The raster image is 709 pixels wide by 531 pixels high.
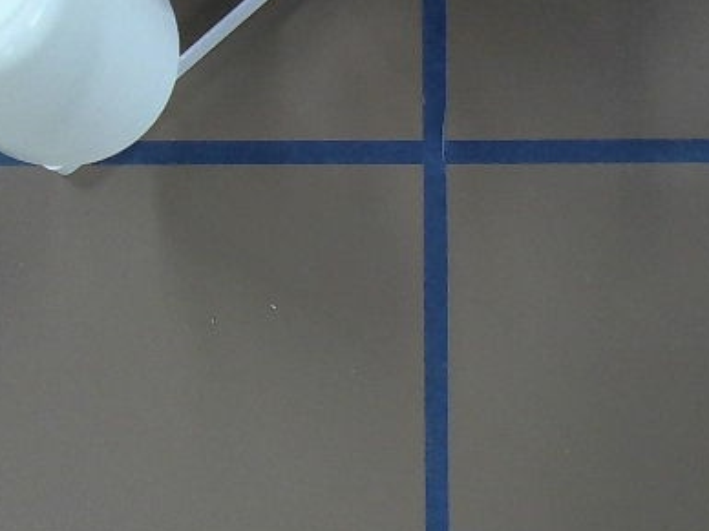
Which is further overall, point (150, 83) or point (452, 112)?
point (452, 112)

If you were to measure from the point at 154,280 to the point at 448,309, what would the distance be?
0.122m

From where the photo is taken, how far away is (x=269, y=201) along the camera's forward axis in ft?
1.158

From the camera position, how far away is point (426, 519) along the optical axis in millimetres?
350

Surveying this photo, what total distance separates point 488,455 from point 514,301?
0.213ft

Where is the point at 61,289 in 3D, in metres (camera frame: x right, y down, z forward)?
(-0.120, 0.010, 0.351)

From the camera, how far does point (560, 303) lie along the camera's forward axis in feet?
1.158

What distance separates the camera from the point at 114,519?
13.73 inches

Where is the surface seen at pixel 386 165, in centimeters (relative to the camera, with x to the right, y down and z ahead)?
(1.3, -4.1, 35.4)

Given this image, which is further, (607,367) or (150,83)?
(607,367)

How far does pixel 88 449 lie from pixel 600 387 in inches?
8.43

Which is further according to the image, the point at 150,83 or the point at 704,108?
the point at 704,108

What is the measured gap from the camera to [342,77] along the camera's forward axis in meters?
0.355

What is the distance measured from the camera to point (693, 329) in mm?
353

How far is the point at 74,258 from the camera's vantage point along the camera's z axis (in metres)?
0.351

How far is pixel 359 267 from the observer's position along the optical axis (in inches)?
13.88

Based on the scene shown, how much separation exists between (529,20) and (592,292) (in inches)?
4.56

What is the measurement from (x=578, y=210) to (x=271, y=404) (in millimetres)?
151

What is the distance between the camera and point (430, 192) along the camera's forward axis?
35.4cm

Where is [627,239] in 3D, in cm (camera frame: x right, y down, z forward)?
(11.4, -1.1, 35.4)
